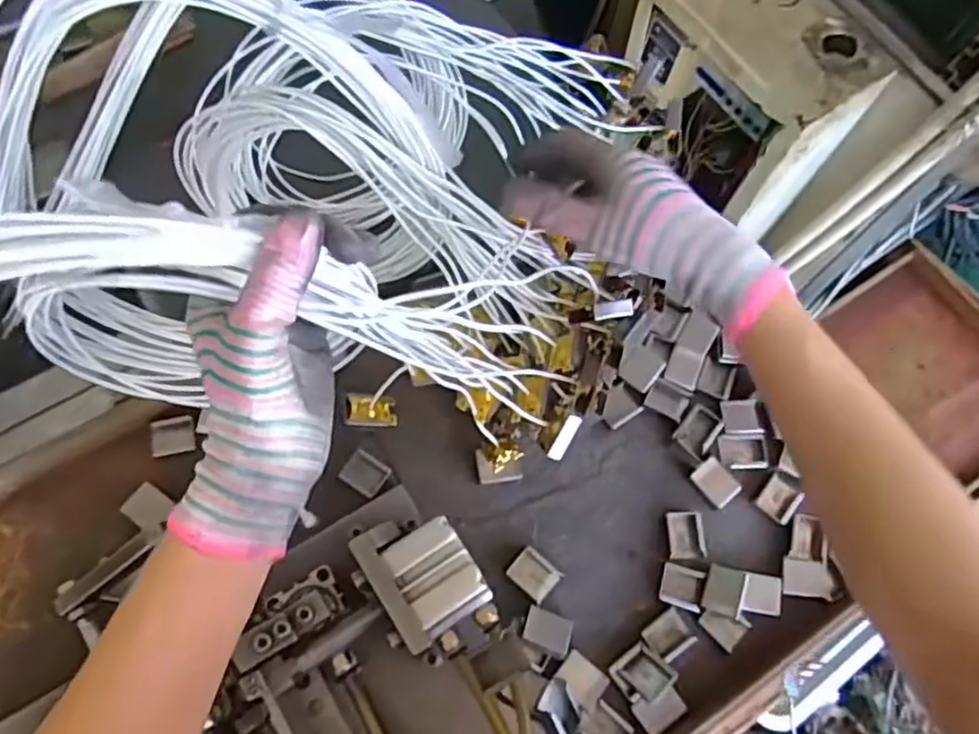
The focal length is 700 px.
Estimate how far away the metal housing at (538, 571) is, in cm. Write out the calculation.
Edge pixels: (515, 557), (552, 590)
Physical size ~ 3.4 cm
Size in pixels = sqrt((552 - 515)**2 + (590 - 557)**2) = 50 px
Distance = focal length * physical size / size in pixels = 700 * 3.4 / 50 = 47.6 cm
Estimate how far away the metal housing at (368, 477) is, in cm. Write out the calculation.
Edge pixels: (347, 460), (383, 486)
Physical size ~ 3.2 cm
Size in pixels = sqrt((383 - 347)**2 + (486 - 460)**2) = 44 px
Distance = focal length * physical size / size in pixels = 700 * 3.2 / 44 = 50.9 cm
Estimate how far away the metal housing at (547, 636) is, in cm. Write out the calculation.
Edge pixels: (524, 622), (570, 642)
Physical size ~ 3.4 cm
Size in pixels = sqrt((570 - 524)**2 + (642 - 622)**2) = 50 px
Distance = focal length * physical size / size in pixels = 700 * 3.4 / 50 = 47.6 cm
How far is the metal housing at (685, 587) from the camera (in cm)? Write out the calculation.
Edge pixels: (660, 581), (702, 592)
Physical size ~ 3.1 cm
Size in pixels = sqrt((702 - 660)**2 + (592 - 581)**2) = 43 px
Distance = focal length * physical size / size in pixels = 700 * 3.1 / 43 = 50.5 cm
